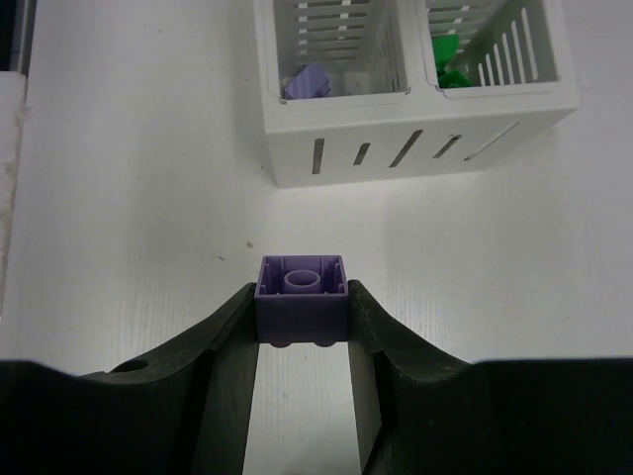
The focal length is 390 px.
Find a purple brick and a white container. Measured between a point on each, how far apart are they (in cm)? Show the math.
Purple brick: at (302, 294), depth ≈ 13.2 cm
White container: at (388, 124), depth ≈ 22.6 cm
Difference in the image plane ≈ 9.7 cm
Depth difference = 22.6 - 13.2 = 9.4 cm
Distance = sqrt(difference in the image plane^2 + depth difference^2) = sqrt(9.7^2 + 9.4^2) = 13.5 cm
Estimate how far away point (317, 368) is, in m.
0.329
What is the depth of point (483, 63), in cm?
31.1
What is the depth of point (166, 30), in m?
0.363
